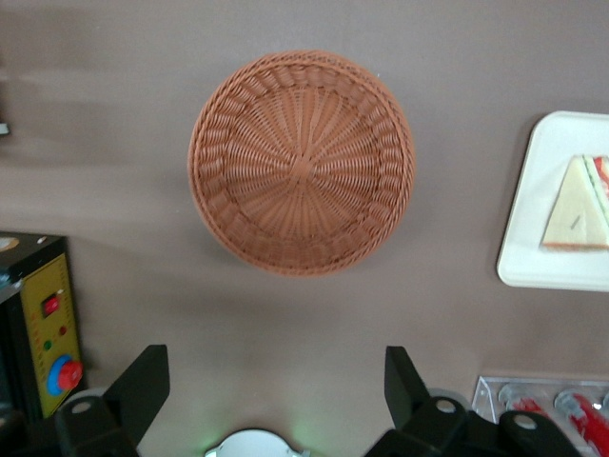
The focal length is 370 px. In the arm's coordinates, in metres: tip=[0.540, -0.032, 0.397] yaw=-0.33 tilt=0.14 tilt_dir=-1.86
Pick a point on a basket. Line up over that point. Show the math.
Basket: pixel (301, 154)
Going straight down, the gripper lands at: (295, 190)
Error right in the image: about 0.009 m
Error up in the image: about 0.051 m
Image right, in the arm's axes = (cos(yaw), sin(yaw)) = (cos(-0.33), sin(-0.33)) = (0.946, -0.324)
Image up, in the arm's axes = (-sin(yaw), cos(yaw)) = (0.324, 0.946)
Move = error right * image right + error up * image up = 0.009 * (0.946, -0.324) + 0.051 * (0.324, 0.946) = (0.025, 0.045) m
Goal = tip + move = (0.540, -0.032) + (0.025, 0.045) = (0.565, 0.013) m
Distance to move = sqrt(0.025^2 + 0.045^2) = 0.051 m
Lined up before the move (within 0.02 m)? 0.051 >= 0.02, so no
